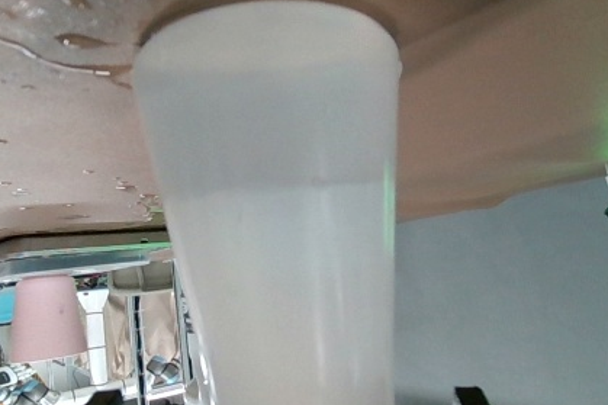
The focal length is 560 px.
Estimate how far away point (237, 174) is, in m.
0.12
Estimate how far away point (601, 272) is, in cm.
134.7
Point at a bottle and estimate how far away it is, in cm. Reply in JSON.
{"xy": [282, 276], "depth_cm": 12.1}
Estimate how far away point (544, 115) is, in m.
0.28
